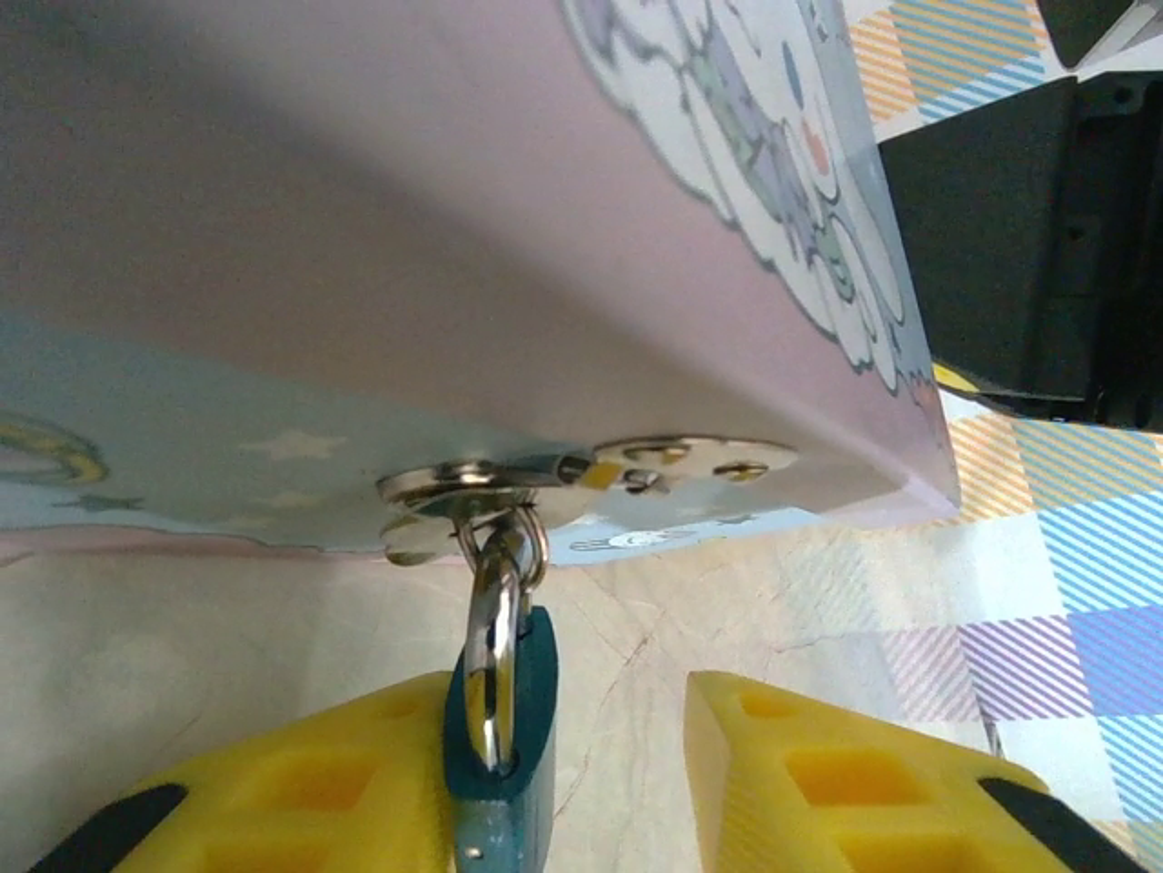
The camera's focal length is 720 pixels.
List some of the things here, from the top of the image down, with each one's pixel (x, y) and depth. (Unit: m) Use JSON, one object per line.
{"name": "black plastic object", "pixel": [1031, 220], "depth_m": 0.135}
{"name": "teal padlock", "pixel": [500, 704], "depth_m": 0.064}

